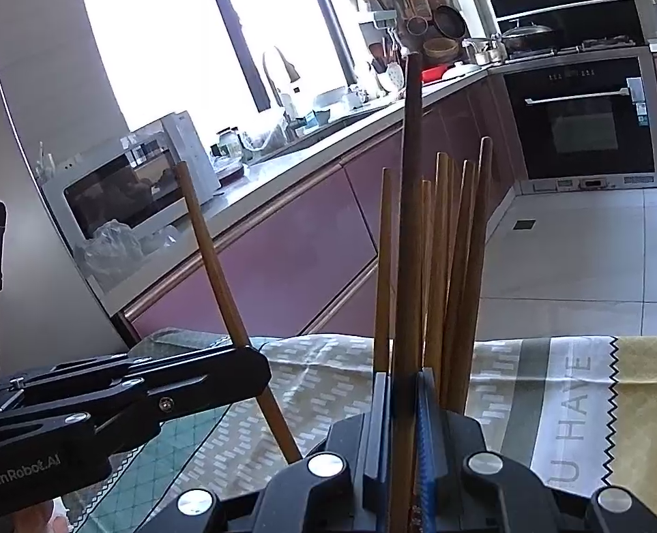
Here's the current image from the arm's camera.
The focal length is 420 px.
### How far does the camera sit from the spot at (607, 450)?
19.1 cm.

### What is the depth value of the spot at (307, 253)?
105.4 cm.

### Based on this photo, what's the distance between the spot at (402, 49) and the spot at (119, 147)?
188.5 cm.

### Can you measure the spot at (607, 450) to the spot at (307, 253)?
90.0 cm.

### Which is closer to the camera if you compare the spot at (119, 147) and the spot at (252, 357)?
The spot at (252, 357).

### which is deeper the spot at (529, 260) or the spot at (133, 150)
The spot at (529, 260).

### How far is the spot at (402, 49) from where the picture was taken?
218.5 cm.

